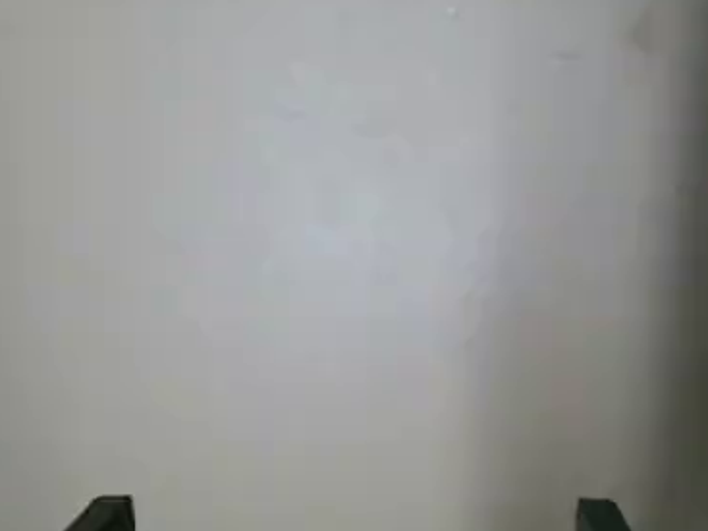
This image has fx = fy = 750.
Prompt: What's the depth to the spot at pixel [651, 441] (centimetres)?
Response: 56.3 centimetres.

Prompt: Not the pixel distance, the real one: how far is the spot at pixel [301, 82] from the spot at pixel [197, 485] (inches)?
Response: 14.7 inches.

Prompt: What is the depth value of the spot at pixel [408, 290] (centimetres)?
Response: 57.0 centimetres.

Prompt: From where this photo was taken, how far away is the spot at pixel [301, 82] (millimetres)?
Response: 535 millimetres.

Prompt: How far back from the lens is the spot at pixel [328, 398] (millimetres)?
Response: 618 millimetres.

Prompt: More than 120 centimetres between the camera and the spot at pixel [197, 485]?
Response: No.

